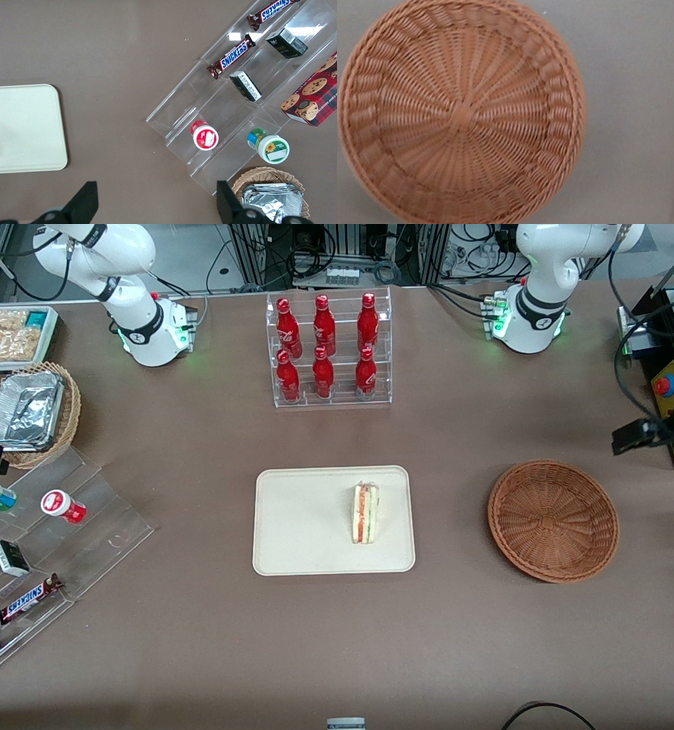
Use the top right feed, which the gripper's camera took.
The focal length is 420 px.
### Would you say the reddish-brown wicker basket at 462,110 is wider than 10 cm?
Yes

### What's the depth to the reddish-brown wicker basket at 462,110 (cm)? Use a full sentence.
Relative to the camera, the reddish-brown wicker basket at 462,110 sits at a depth of 53.1 cm.

